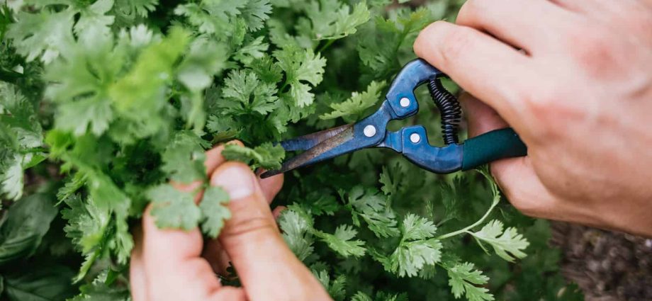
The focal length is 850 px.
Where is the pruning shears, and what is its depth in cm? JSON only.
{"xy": [408, 135], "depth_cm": 50.0}
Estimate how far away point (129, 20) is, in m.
0.480
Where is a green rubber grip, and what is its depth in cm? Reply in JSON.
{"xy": [492, 148], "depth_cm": 48.6}
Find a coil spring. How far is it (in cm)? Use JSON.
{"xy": [446, 110], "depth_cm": 49.7}
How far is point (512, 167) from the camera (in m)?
0.491
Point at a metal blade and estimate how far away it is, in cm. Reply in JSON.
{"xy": [337, 140], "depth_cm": 49.8}
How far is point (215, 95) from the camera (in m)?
0.503
